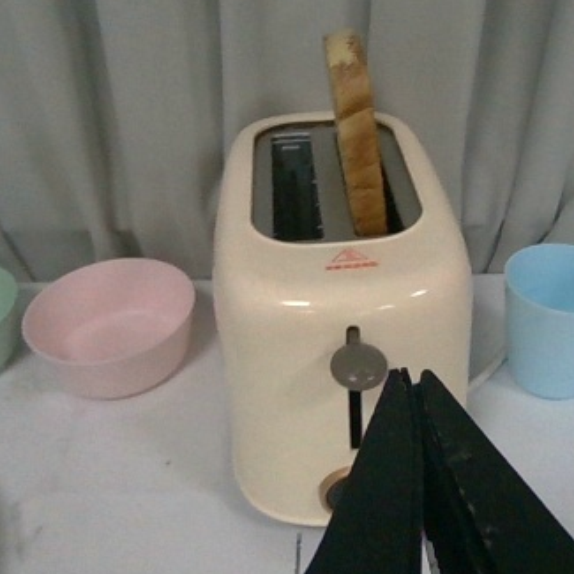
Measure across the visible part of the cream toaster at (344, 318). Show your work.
Actual span ≈ 12.2 cm
Opposite edges: (216, 318), (470, 318)
Span in pixels = 470 - 216 = 254 px
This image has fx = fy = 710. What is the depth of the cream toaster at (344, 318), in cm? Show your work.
Distance from the camera = focal length × actual span / span in pixels = 710 × 12.2 / 254 = 34.1 cm
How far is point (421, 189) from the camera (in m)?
0.382
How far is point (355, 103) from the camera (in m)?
0.360
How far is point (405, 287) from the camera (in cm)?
31.9
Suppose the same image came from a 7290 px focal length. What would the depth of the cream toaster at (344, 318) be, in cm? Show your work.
Distance from the camera = focal length × actual span / span in pixels = 7290 × 12.2 / 254 = 350.1 cm
